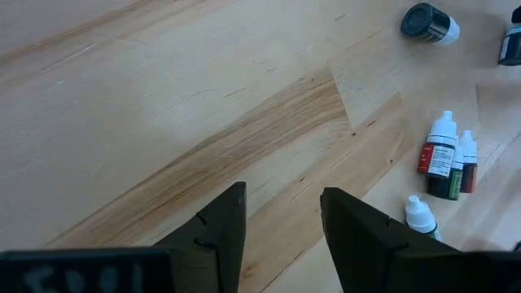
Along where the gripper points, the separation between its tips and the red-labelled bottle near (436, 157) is 7 cm.
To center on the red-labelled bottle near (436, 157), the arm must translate right.
